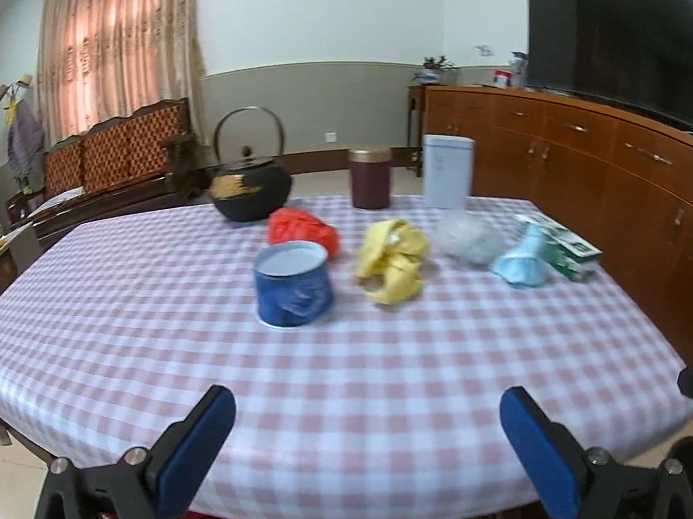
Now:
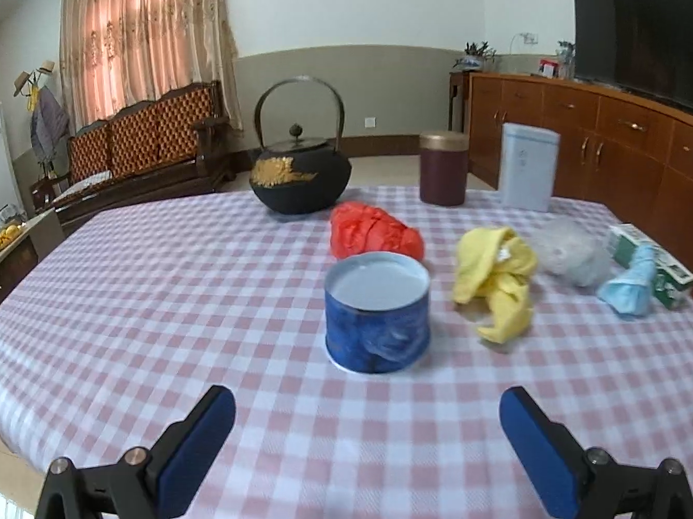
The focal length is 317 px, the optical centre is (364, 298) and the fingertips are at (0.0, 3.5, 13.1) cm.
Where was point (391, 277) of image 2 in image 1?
[300, 256]
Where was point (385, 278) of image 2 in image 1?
[295, 257]
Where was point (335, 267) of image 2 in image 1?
[262, 253]
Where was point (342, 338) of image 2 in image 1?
[264, 300]
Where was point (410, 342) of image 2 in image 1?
[312, 301]
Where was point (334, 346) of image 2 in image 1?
[260, 308]
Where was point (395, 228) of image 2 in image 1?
[315, 225]
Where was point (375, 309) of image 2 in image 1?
[281, 275]
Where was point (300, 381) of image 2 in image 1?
[235, 336]
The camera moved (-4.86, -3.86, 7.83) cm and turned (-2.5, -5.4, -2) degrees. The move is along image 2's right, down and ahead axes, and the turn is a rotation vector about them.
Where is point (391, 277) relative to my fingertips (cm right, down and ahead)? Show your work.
In image 1: (300, 256)
Lens distortion: small
Corrected for the turn = (300, 256) rotated by (2.5, 5.4, 2) degrees = (332, 241)
Parallax in x = 332 − 391 = -59 px
Pixels from centre = 332 − 364 = -32 px
Depth = (focal length × move right − pixels from centre × move ahead) / parallax = (317 × (-4.86) − (-32) × 7.83) / (-59) = (-1540.62 − (-250.56)) / (-59) = -1290.06 / (-59) = 21.9 cm
Right of the camera = (x − centre x) × depth / focal length = (391 − 364) × 21.9 / 317 = 1.9 cm
Down from the camera = (y − centre y) × depth / focal length = (277 − 298) × 21.9 / 317 = -1.5 cm
Offset = (right, down, depth) − fingertips = (1.9, -1.5, 21.9) − (0.0, 3.5, 13.1) = (1.9, -5.0, 8.8) cm
Between the fingers? no
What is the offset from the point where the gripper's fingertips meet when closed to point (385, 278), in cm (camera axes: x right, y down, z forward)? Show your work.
In image 1: (295, 257)
Lens distortion: small
Corrected for the turn = (295, 257) rotated by (2.5, 5.4, 2) degrees = (327, 242)
Parallax in x = 327 − 385 = -58 px
Pixels from centre = 327 − 364 = -37 px
Depth = (focal length × move right − pixels from centre × move ahead) / parallax = (317 × (-4.86) − (-37) × 7.83) / (-58) = (-1540.62 − (-289.71)) / (-58) = -1250.91 / (-58) = 21.6 cm
Right of the camera = (x − centre x) × depth / focal length = (385 − 364) × 21.6 / 317 = 1.4 cm
Down from the camera = (y − centre y) × depth / focal length = (278 − 298) × 21.6 / 317 = -1.4 cm
Offset = (right, down, depth) − fingertips = (1.4, -1.4, 21.6) − (0.0, 3.5, 13.1) = (1.4, -4.9, 8.5) cm
Between the fingers? no
